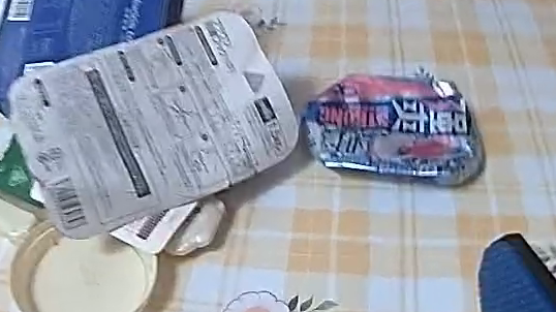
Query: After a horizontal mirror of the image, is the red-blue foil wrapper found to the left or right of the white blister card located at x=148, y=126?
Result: left
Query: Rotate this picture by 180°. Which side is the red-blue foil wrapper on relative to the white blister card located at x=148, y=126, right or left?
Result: left
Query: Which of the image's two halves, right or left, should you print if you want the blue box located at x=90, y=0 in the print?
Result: left
